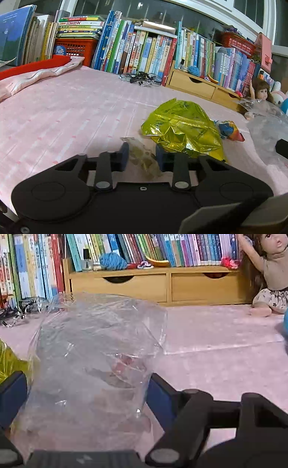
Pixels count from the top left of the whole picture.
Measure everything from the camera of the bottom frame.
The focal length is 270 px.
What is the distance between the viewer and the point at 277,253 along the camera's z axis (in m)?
0.542

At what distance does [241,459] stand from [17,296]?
0.752 metres

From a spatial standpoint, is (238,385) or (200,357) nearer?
(238,385)

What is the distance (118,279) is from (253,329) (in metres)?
0.351

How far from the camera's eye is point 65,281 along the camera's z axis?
25.89 inches

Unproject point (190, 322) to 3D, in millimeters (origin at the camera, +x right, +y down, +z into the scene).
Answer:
(91, -55, 542)

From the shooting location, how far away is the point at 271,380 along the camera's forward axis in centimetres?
32.1

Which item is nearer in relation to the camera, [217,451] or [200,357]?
[217,451]

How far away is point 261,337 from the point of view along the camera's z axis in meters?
0.448

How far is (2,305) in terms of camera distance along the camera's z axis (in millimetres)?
687

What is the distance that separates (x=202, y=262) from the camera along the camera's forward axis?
0.682 meters

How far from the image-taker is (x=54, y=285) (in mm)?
669

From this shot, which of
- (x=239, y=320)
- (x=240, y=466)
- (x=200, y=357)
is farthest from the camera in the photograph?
(x=239, y=320)

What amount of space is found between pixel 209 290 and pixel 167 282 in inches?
4.38

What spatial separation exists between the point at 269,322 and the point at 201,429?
1.632 ft

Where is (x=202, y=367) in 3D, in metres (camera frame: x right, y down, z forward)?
(0.078, 0.023, 0.365)

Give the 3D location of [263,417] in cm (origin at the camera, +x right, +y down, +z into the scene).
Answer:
(4.1, 2.3, 8.6)

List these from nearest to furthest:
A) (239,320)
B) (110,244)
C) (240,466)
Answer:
(240,466) < (239,320) < (110,244)

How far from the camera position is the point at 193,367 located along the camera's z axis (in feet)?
1.198

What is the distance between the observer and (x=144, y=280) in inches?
26.22

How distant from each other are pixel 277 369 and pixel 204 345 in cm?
12.9

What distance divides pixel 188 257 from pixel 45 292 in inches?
15.08
